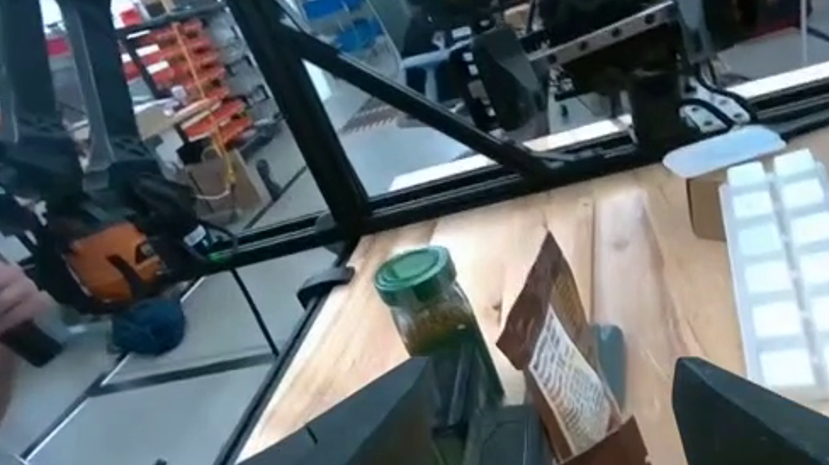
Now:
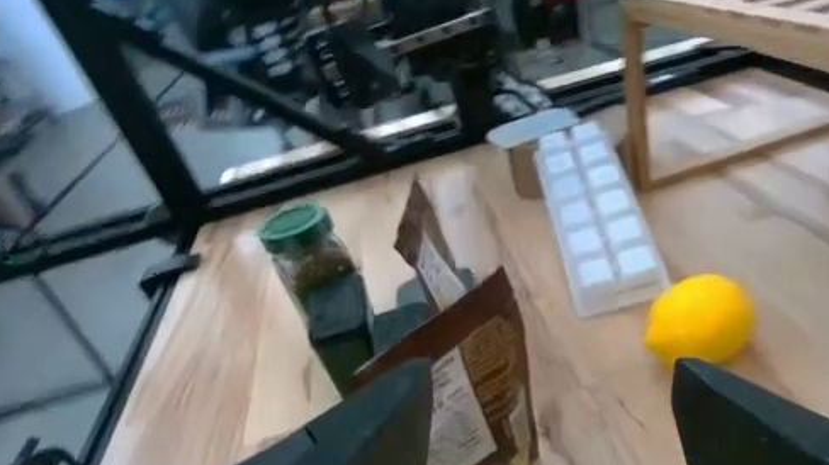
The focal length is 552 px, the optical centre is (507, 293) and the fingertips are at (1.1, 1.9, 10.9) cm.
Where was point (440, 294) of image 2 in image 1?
[559, 401]
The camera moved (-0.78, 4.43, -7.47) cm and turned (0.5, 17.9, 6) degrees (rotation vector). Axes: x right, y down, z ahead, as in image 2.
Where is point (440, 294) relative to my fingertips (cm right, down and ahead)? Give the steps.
Same point in image 1: (559, 401)
Lens distortion: small
Without the rotation = (559, 401) rotated by (-0.5, -17.9, -6) degrees = (396, 411)
Shift in y = 411 - 294 = 117 px
Pixels from centre = 411 - 293 = 118 px
Depth = (focal length * move down - pixels from centre * move ahead) / shift = (552 * 4.43 - 118 * (-7.47)) / 117 = (2445.36 - (-881.46)) / 117 = 3326.82 / 117 = 28.4 cm
Right of the camera = (x - centre x) * depth / focal length = (440 - 507) * 28.4 / 552 = -3.4 cm
Down from the camera = (y - centre y) * depth / focal length = (294 - 293) * 28.4 / 552 = 0.1 cm
From the fingertips = (right, down, depth) - fingertips = (-3.4, 0.1, 28.4) - (1.1, 1.9, 10.9) = (-4.5, -1.8, 17.5) cm
Would closing now pinch that exact spot? no
